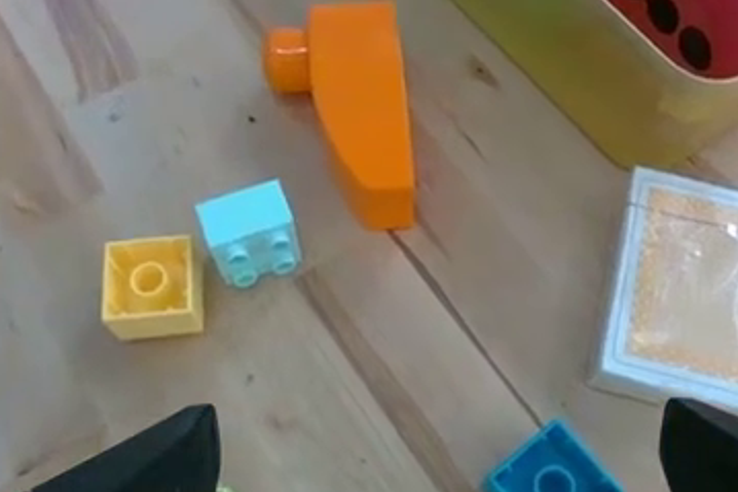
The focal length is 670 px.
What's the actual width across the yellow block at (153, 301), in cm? 3.4 cm
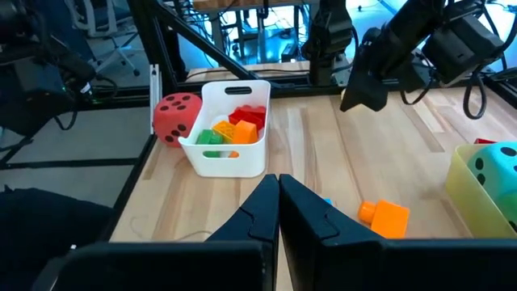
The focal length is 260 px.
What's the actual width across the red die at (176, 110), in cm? 7.7 cm
